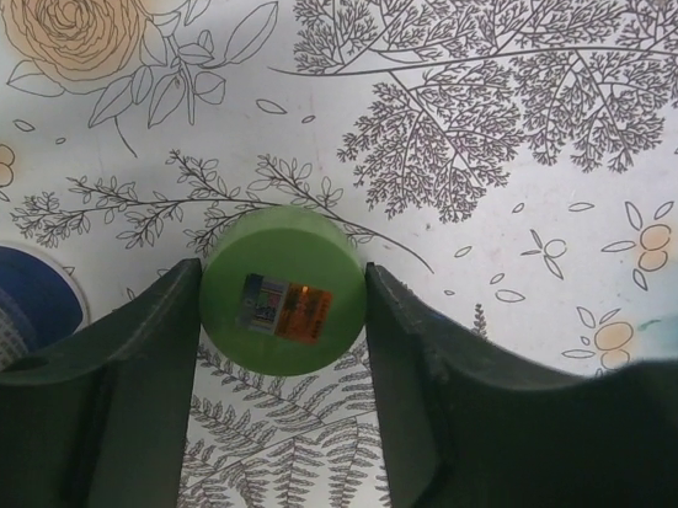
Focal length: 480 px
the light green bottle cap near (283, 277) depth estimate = 134mm
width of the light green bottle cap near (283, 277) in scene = 46mm
